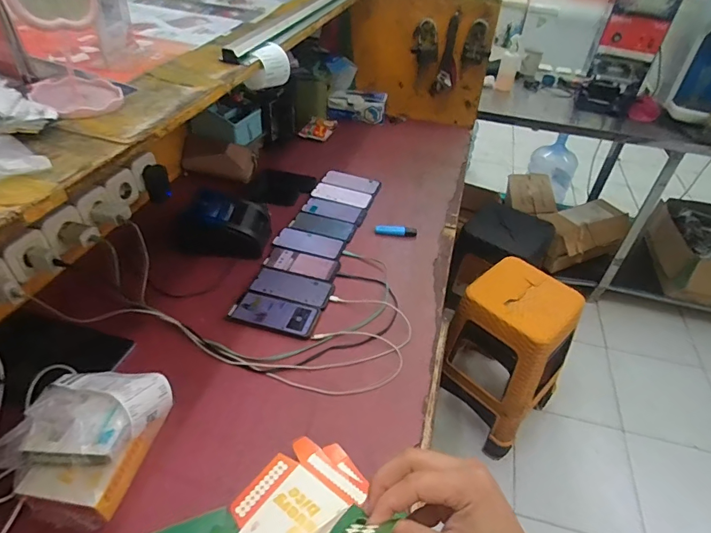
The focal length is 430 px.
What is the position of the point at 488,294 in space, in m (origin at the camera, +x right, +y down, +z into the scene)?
(0.400, 0.083, 1.264)

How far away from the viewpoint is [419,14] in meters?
1.392

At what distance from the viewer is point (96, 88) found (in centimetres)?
57.9

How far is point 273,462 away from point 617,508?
138.6 centimetres

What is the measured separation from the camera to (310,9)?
39.73 inches

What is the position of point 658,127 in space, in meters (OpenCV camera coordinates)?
(1.233, -0.564, 1.682)

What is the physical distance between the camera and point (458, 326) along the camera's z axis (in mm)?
1330

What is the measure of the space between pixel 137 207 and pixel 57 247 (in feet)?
0.726

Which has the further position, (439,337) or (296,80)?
(296,80)

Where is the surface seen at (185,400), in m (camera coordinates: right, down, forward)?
(-0.274, 0.216, 0.703)

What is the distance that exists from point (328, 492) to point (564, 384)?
4.500 feet

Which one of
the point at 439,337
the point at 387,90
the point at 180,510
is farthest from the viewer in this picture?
the point at 387,90

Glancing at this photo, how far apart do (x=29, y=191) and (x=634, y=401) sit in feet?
6.837

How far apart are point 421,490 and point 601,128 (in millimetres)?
1997

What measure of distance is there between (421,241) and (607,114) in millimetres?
1272

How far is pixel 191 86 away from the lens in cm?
63.5

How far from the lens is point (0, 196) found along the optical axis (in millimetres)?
409

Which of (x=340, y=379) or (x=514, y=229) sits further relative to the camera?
(x=514, y=229)

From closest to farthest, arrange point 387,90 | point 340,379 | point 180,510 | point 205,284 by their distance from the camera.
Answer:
point 180,510, point 340,379, point 205,284, point 387,90

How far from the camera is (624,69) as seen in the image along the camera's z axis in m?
1.668

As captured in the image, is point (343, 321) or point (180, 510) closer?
point (180, 510)

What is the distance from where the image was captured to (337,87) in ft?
5.234

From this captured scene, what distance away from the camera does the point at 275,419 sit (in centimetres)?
70.0
